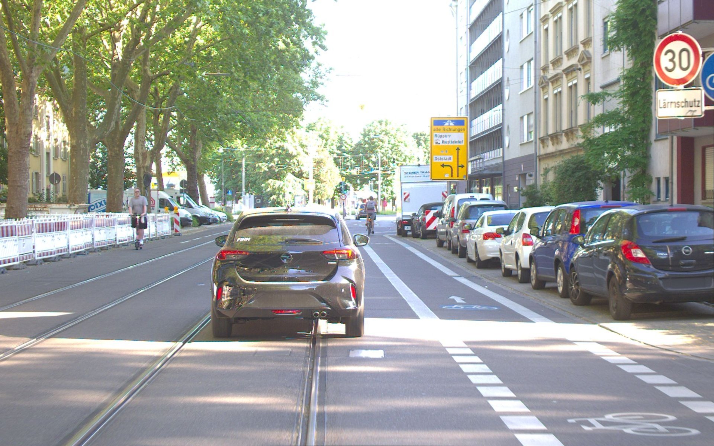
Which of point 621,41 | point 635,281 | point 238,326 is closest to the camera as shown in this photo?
point 238,326

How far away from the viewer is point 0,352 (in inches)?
499

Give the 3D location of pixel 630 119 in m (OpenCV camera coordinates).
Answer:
(8.94, -3.17, 41.25)

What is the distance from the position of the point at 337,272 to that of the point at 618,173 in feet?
108

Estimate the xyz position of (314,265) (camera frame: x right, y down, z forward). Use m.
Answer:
(-0.42, 0.49, 13.24)

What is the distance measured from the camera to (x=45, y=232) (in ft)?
106

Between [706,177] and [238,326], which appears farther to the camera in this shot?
[706,177]

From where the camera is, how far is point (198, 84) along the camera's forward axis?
251 feet

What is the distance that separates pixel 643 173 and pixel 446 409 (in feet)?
118

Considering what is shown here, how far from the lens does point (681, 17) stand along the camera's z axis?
36252mm

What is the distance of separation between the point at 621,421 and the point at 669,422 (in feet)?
1.06

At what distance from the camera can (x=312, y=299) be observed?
13.2 m

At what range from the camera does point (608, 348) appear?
13277 millimetres

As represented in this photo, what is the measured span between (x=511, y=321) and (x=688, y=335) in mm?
2575

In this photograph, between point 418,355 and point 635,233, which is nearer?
point 418,355

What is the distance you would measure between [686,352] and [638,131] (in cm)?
2870

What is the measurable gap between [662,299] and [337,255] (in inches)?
190

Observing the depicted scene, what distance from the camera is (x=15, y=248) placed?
2921 cm

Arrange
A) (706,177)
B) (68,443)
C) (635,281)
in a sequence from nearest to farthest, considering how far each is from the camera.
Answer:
(68,443)
(635,281)
(706,177)

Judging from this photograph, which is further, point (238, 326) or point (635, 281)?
point (635, 281)

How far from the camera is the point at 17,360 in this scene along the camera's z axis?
12.0 meters

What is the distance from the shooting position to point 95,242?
38.3m

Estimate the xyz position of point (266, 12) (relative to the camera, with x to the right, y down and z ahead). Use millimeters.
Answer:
(-3659, -8527, 53176)
